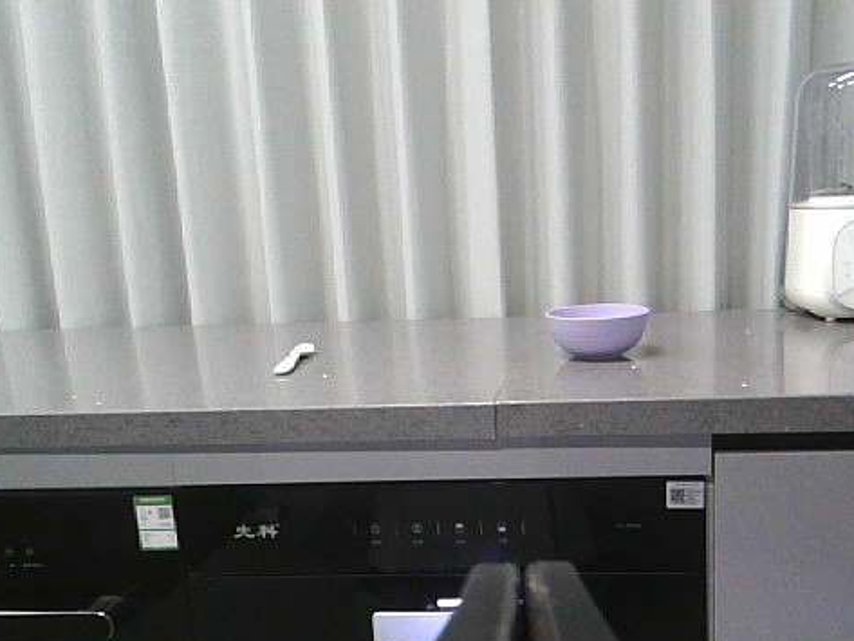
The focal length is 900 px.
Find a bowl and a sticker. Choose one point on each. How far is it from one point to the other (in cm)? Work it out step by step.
Bowl: pixel (594, 333), depth ≈ 110.0 cm
Sticker: pixel (154, 510), depth ≈ 101.5 cm
Gap in the image plane ≈ 54.3 cm
Depth gap = 110.0 − 101.5 = 8.5 cm
Distance = √(gap in the image plane² + depth gap²) = √(54.3² + 8.5²) = 55.0 cm
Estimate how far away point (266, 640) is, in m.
1.045
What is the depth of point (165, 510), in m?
1.014
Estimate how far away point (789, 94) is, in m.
1.442
